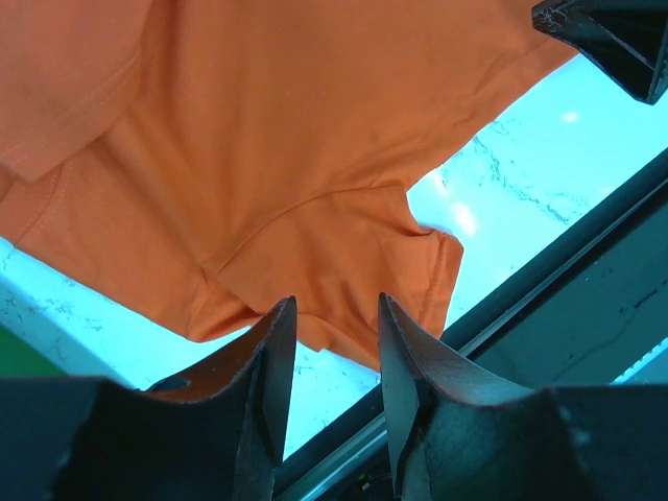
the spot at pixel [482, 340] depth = 33.4 centimeters.
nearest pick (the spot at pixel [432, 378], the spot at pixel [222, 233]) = The spot at pixel [432, 378].
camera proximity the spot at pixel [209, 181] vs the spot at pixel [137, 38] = The spot at pixel [137, 38].
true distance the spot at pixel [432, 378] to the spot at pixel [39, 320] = 27.8 centimeters.
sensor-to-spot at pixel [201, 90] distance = 23.5 centimeters.
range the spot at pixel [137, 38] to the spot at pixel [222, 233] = 11.4 centimeters.
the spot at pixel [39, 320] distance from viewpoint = 25.7 centimeters.
